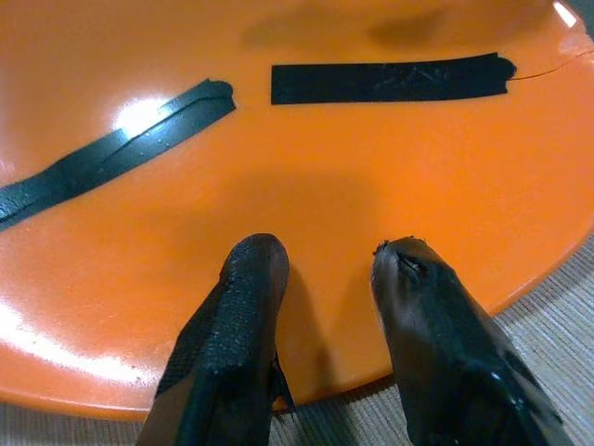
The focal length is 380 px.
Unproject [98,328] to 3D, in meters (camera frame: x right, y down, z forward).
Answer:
(-0.054, 0.028, 0.103)

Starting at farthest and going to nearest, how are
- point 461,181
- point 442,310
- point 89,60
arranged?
1. point 89,60
2. point 461,181
3. point 442,310

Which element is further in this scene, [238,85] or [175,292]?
[238,85]

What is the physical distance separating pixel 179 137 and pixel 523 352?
12.6 cm

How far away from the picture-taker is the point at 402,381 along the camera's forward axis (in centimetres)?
7.7

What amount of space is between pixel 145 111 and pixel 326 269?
91mm

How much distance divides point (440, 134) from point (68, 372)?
133 millimetres

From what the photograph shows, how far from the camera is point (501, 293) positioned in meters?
0.107

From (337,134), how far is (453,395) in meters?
0.095

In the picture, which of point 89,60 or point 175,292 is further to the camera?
point 89,60

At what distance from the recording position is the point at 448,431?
0.063 meters

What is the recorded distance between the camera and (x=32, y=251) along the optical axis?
0.117 metres

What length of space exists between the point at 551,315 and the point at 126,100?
15.8 centimetres

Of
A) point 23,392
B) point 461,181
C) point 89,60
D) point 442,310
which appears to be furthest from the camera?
point 89,60

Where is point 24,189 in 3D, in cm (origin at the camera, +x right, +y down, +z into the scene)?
(-9.3, -1.2, 12.8)

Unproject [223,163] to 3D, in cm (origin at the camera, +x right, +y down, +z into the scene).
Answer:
(-2.6, -2.1, 13.1)

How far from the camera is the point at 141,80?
147mm

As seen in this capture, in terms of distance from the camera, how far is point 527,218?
116mm

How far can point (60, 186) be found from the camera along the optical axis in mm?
129

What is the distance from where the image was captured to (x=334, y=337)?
0.099 m

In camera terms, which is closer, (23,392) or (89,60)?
(23,392)

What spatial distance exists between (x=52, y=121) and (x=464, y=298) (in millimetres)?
150

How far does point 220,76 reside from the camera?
0.147 meters
